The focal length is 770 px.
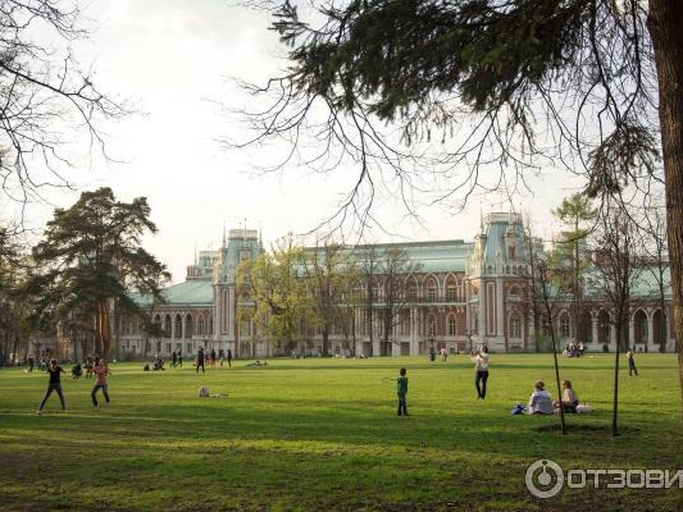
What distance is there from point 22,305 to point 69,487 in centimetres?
4072

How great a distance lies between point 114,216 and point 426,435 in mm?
38285

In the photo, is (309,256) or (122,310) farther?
(309,256)

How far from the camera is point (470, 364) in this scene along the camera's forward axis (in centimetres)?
4895

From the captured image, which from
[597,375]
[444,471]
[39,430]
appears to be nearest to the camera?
[444,471]

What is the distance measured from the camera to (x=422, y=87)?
888 centimetres

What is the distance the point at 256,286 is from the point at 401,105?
213 feet

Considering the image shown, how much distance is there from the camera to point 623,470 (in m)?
10.9

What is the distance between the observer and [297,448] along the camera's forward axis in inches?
520

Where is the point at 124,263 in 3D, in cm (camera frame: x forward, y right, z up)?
(4886, -1376, -45)

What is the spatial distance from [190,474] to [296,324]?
62.2 metres

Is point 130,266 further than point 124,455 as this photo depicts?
Yes

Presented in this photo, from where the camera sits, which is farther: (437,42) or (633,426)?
(633,426)

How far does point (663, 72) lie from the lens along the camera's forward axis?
7.51 m

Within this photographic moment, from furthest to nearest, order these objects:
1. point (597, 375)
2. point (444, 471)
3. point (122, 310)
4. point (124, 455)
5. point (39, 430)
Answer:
point (122, 310) → point (597, 375) → point (39, 430) → point (124, 455) → point (444, 471)

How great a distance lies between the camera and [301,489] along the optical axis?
9955 mm

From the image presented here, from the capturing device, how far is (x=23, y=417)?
19.5 metres

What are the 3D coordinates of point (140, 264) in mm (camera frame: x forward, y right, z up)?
(48844, -12776, -530)

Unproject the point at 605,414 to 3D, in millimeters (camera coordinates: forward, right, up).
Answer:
(17623, 6000, -3598)

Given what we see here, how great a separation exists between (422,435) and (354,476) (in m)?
4.09

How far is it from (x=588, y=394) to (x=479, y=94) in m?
16.1

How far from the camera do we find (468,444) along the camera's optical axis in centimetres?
1333

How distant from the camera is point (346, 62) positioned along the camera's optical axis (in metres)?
8.32
